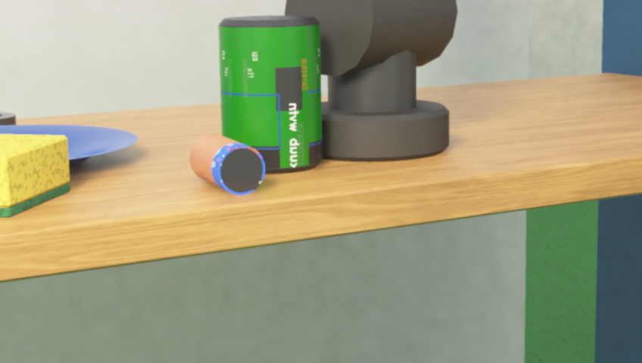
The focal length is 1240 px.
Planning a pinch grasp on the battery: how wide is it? The battery: about 32 millimetres.
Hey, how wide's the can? Roughly 72 millimetres.
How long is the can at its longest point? 111 millimetres.
